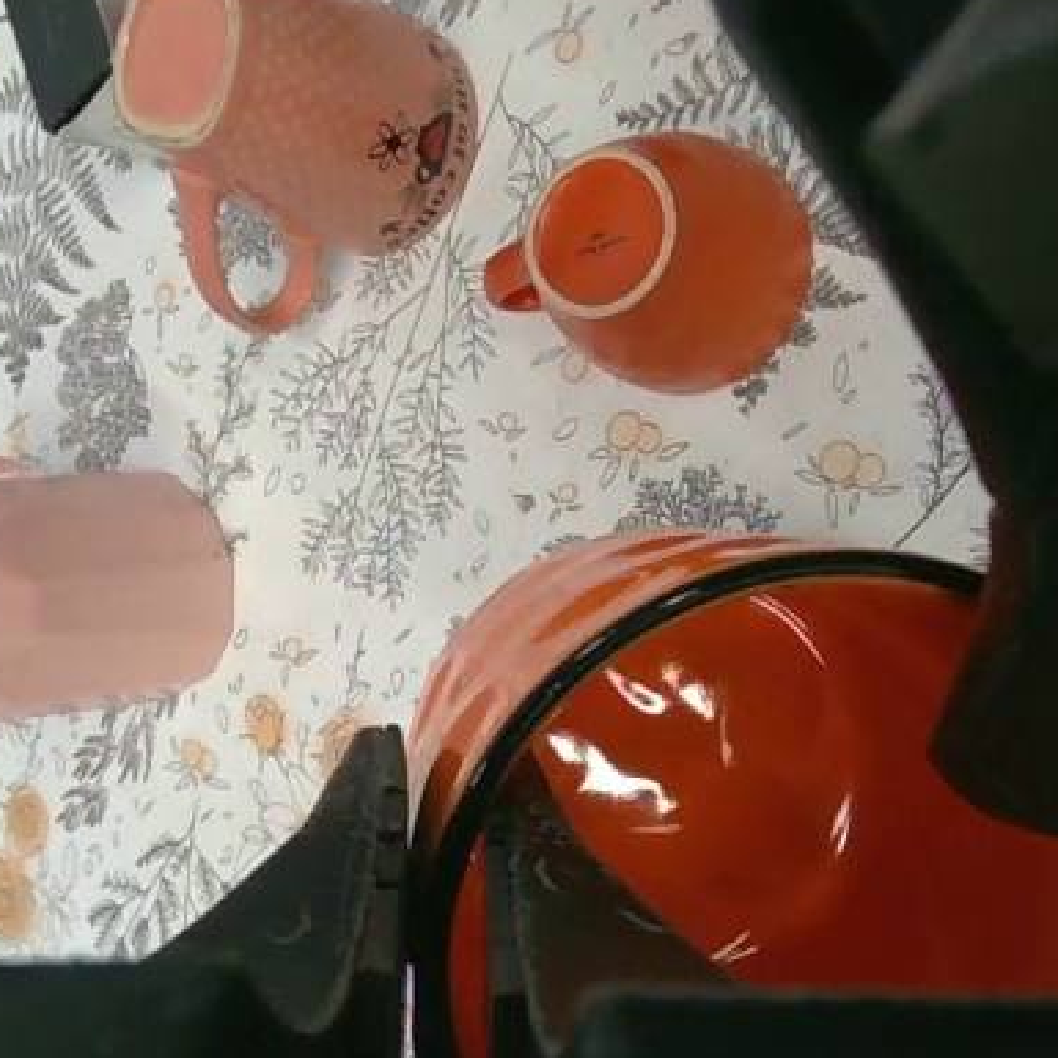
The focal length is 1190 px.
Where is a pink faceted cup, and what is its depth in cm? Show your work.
Position in the image: (28, 586)
Opposite edges: (24, 471), (24, 718)
Apparent span = 718 − 471 = 247 px
Physical span ≈ 7.6 cm
Distance from the camera = focal length × physical span / apparent span = 1190 × 7.6 / 247 = 36.6 cm
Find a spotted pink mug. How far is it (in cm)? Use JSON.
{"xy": [303, 105], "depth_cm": 29.5}
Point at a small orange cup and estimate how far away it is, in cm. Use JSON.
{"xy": [674, 256], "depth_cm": 25.9}
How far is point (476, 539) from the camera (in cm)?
35.5
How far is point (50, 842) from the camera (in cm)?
47.6
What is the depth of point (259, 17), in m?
0.281
